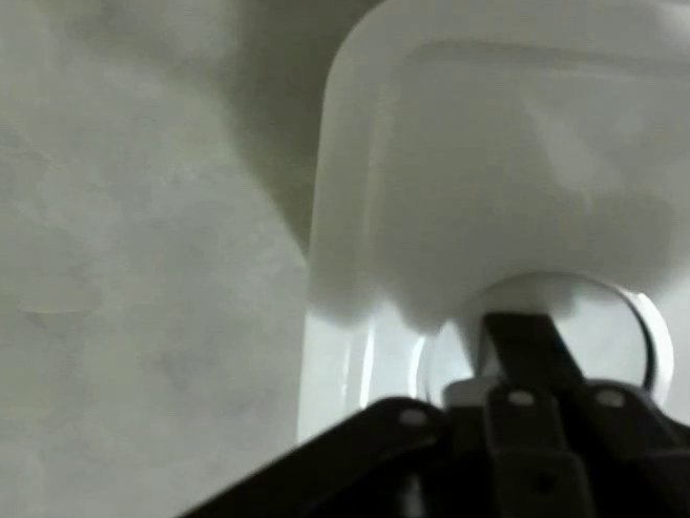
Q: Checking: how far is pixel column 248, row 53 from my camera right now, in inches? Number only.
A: 12.0
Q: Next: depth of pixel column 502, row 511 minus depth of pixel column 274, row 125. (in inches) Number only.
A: -8.8
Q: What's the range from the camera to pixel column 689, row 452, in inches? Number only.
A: 4.0
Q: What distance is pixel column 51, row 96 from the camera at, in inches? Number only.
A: 12.4
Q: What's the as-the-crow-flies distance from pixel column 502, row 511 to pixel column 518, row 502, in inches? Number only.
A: 0.1
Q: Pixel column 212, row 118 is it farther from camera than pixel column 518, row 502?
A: yep
